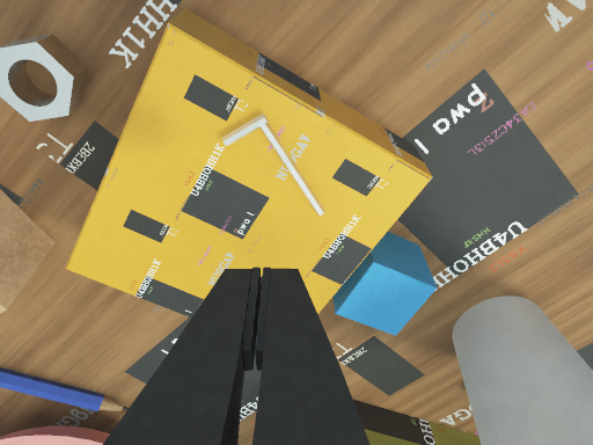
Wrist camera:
claw tip to the block at (387, 285) distance: 8.0 cm
claw tip to the cup at (522, 376) distance: 13.4 cm
claw tip to the hex key at (280, 152) distance: 4.8 cm
claw tip to the box at (241, 189) distance: 4.9 cm
claw tip to the pencil at (57, 391) distance: 19.9 cm
claw tip to the nut at (24, 88) distance: 11.8 cm
fingers to pixel (82, 221) forward along the gripper's pointing direction: 7.6 cm
sideways offset of pixel (409, 300) from fingertips: 5.7 cm right
